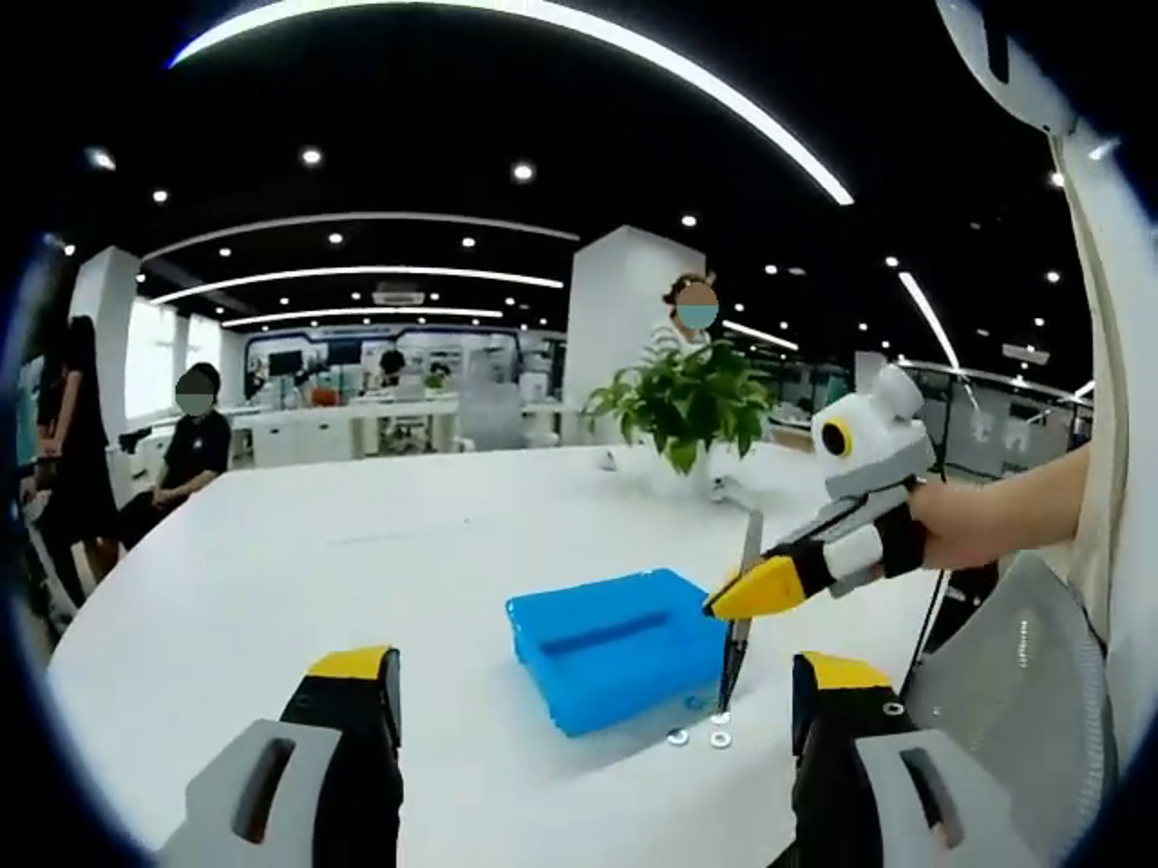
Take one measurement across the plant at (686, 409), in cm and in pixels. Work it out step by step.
Physical span ≈ 31.3 cm
Endpoints: (622, 431), (759, 385)
Apparent span = √((759 − 622)² + (431 − 385)²) = 145 px
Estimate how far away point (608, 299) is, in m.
3.108
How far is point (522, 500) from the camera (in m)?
0.730
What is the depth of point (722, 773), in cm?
18.4
